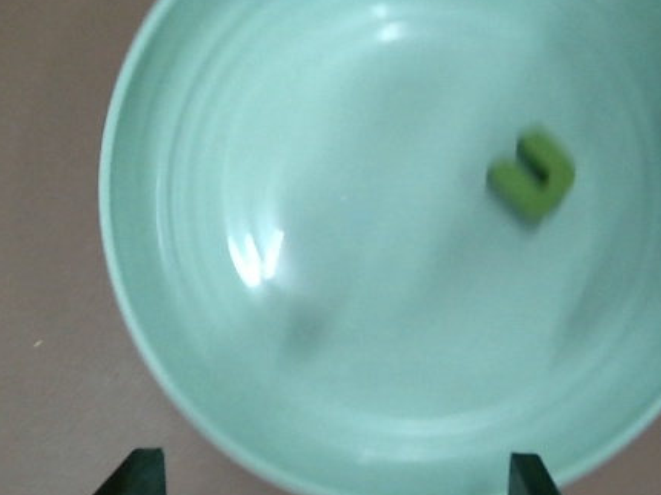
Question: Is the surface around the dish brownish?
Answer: Yes, it is.

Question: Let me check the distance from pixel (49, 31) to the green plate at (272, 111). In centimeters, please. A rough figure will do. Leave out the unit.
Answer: 8

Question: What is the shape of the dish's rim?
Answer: Round, like a circle

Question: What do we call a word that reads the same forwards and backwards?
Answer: A word that reads the same both ways is called a palindrome.

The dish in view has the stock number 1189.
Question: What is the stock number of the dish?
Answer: It's 1189.

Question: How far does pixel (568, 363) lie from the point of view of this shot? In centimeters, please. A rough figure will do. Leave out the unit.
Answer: 20

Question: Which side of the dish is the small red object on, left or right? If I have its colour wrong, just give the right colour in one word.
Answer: Green

